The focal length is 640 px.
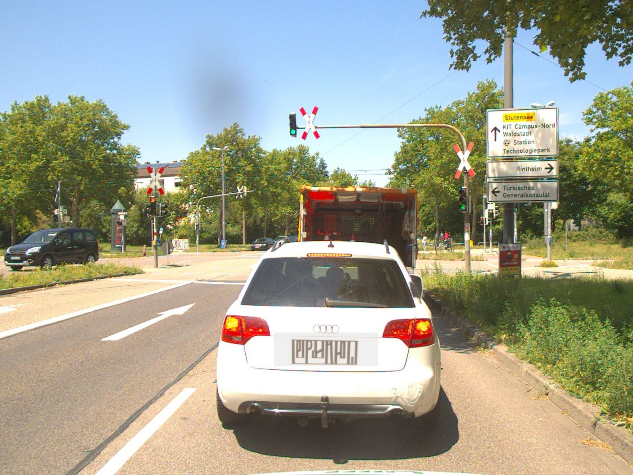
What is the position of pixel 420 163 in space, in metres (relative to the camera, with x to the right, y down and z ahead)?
(11.48, -7.76, 70.28)

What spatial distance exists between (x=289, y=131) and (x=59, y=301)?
1308 cm

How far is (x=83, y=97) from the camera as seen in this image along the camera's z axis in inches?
2829

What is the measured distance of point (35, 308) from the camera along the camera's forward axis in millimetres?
13338

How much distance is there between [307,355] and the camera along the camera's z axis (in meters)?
4.38

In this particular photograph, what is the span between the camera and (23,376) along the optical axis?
6893 millimetres

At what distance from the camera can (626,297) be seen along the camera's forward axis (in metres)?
13.5

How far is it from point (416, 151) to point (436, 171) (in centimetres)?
596

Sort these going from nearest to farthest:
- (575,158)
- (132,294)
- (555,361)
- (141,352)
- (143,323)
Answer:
1. (555,361)
2. (141,352)
3. (143,323)
4. (132,294)
5. (575,158)

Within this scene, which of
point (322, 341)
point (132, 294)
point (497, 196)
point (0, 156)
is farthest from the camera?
point (0, 156)

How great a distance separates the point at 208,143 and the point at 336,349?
7795 centimetres

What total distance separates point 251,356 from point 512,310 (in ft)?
18.6

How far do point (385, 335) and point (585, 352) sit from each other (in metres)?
2.47

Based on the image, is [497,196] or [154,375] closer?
[154,375]

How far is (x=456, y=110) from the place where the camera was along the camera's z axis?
2373 inches

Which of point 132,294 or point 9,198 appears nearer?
point 132,294

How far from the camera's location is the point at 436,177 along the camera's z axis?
61221 millimetres

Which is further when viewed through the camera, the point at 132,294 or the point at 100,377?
the point at 132,294

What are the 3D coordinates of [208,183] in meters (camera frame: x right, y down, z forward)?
(-12.29, -5.82, 73.15)

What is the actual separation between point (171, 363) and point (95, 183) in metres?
68.9

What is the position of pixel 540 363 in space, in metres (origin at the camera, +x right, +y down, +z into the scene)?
(2.45, 1.32, 6.92)

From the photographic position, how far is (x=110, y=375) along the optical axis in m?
6.99

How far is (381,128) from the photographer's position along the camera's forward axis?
24635mm
